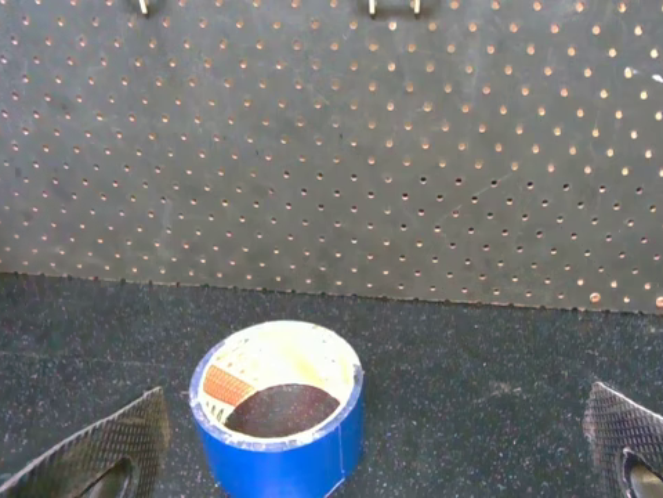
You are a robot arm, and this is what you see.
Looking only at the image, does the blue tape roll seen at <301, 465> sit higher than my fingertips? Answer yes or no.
No.

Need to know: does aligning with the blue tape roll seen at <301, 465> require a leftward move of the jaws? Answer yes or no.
Yes.

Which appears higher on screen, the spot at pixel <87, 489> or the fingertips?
In the photo, the fingertips appear higher than the spot at pixel <87, 489>.

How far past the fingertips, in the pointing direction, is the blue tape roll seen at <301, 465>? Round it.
About 7 centimetres along the axis.

